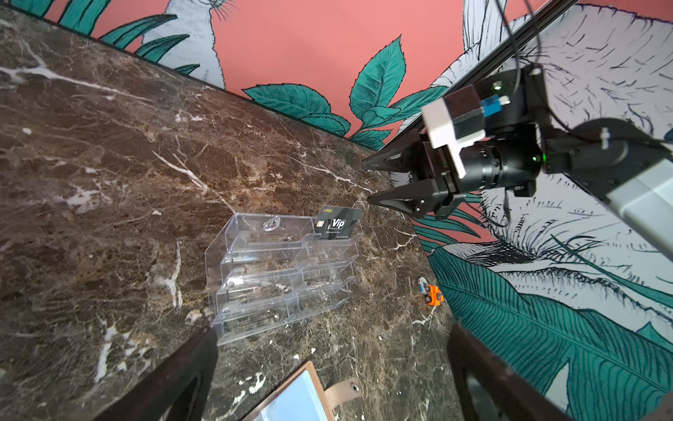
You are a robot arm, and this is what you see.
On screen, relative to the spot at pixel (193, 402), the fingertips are higher.
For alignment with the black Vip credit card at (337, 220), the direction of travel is right.
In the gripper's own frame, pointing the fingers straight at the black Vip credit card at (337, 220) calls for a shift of 0.010 m right and 0.084 m down.
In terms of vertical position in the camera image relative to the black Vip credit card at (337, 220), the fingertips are further down.
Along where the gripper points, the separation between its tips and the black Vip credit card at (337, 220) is 0.232 m.
